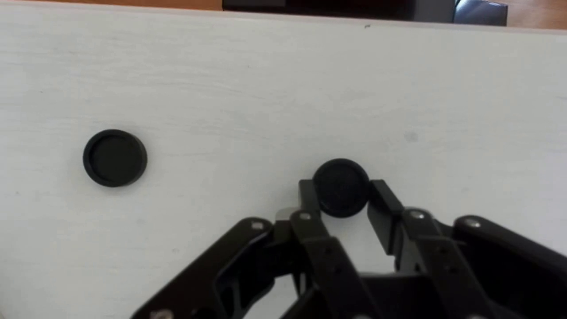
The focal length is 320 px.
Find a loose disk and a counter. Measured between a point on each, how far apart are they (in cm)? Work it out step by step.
Loose disk: at (114, 158), depth ~ 17.7 cm
Counter: at (221, 111), depth ~ 18.5 cm
Offset in the image plane ~ 6.2 cm
Depth offset = 18.5 - 17.7 = 0.8 cm
Total distance = sqrt(offset in the image plane**2 + depth offset**2) = sqrt(6.2**2 + 0.8**2) = 6.3 cm
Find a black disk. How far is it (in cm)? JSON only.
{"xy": [341, 185], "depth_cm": 17.4}
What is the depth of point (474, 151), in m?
0.191
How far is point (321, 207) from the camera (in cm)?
17.3
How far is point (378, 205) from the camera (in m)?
0.153
